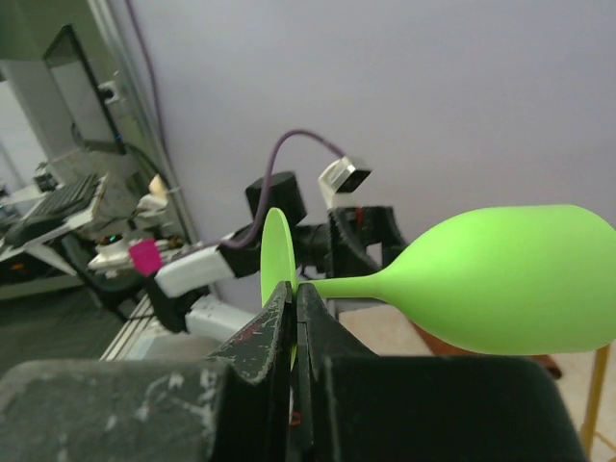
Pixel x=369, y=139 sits 78cm from the camera.
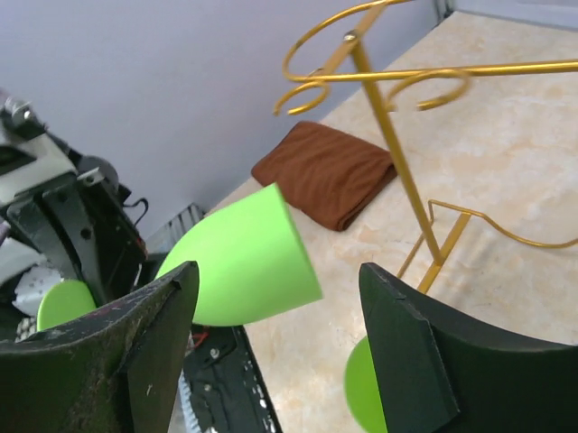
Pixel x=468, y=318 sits 9cm from the camera.
